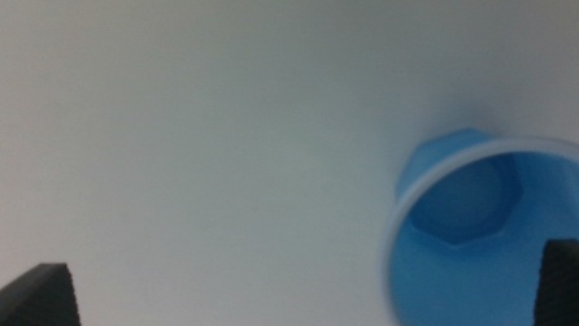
point (x=395, y=99) distance from viewpoint (inches): 8
depth at point (x=342, y=263) (inches): 9
distance camera to the cup at pixel (x=514, y=259) (inches): 9
camera-to-point (x=92, y=135) distance (inches): 9
line length the cup at pixel (x=514, y=259) to point (x=264, y=268) (inches): 4
real distance point (x=551, y=220) to point (x=395, y=99) (inches): 3
point (x=264, y=268) z distance from camera (inches): 9
